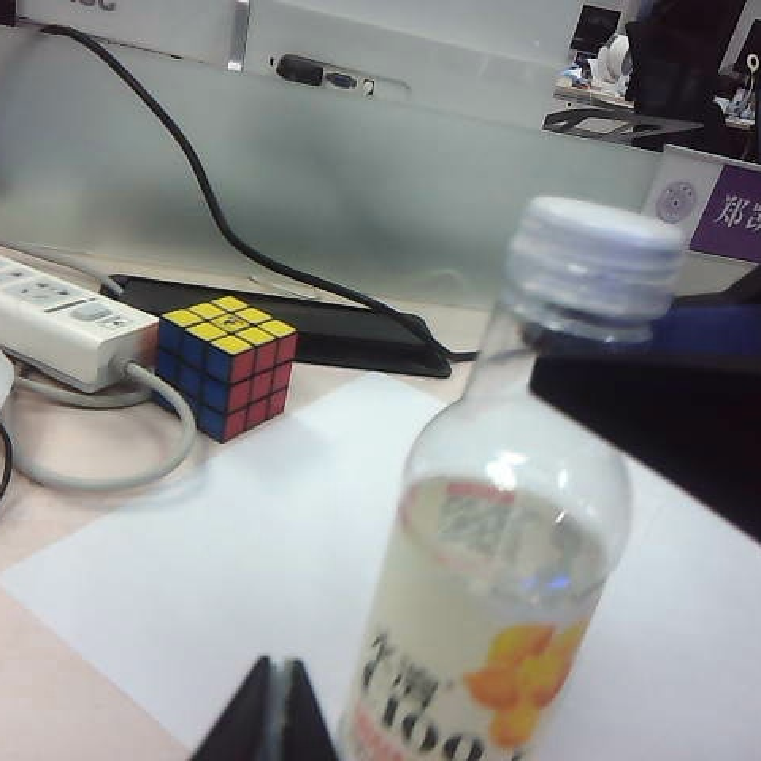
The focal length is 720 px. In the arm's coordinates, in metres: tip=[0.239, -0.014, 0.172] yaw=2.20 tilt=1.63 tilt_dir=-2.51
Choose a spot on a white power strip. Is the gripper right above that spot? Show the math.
White power strip: at (32, 309)
Spot straight below the gripper: below the picture
Gap right in the picture: about -0.160 m
Gap up in the picture: about 0.319 m
Picture right, in the arm's axes = (cos(yaw), sin(yaw)) = (cos(2.20), sin(2.20)) = (-0.589, 0.808)
Picture up, in the arm's axes = (-sin(yaw), cos(yaw)) = (-0.808, -0.589)
Move = gap right * picture right + gap up * picture up = -0.160 * (-0.589, 0.808) + 0.319 * (-0.808, -0.589) = (-0.164, -0.317) m
Target = tip + move = (0.239, -0.014) + (-0.164, -0.317) = (0.075, -0.331) m
Distance to move = sqrt((-0.164)^2 + (-0.317)^2) = 0.357 m
Lined up (within 0.02 m)? 0.357 >= 0.02, so no
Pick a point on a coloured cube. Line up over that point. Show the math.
Coloured cube: at (227, 365)
Spot straight below the gripper: below the picture
Gap right in the picture: about -0.044 m
Gap up in the picture: about 0.282 m
Picture right, in the arm's axes = (cos(yaw), sin(yaw)) = (cos(2.20), sin(2.20)) = (-0.589, 0.808)
Picture up, in the arm's axes = (-sin(yaw), cos(yaw)) = (-0.808, -0.589)
Move = gap right * picture right + gap up * picture up = -0.044 * (-0.589, 0.808) + 0.282 * (-0.808, -0.589) = (-0.202, -0.202) m
Target = tip + move = (0.239, -0.014) + (-0.202, -0.202) = (0.037, -0.216) m
Distance to move = sqrt((-0.202)^2 + (-0.202)^2) = 0.286 m
Lined up before the move (within 0.02 m)? 0.286 >= 0.02, so no
